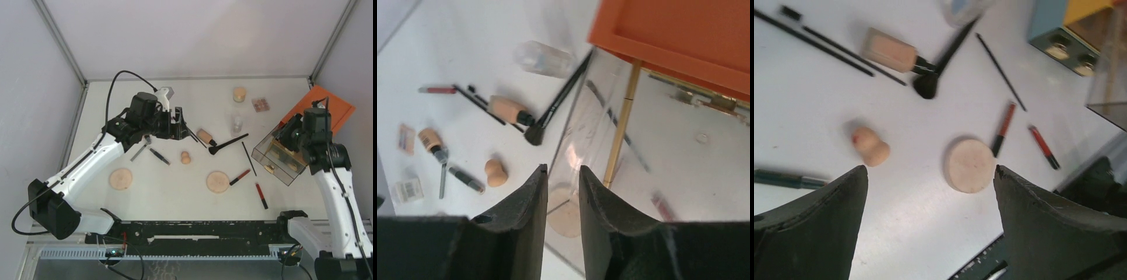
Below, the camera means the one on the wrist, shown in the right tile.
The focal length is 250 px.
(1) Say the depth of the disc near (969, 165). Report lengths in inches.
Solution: Around 15.8 inches.
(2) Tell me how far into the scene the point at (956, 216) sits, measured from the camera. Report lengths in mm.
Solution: About 405 millimetres from the camera.
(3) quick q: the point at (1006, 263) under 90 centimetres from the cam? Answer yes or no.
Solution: Yes
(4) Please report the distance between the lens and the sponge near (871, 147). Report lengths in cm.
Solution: I'd say 31.2 centimetres.
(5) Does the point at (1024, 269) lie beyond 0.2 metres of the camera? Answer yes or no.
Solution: No
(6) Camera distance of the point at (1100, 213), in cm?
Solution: 7.9 centimetres, roughly.
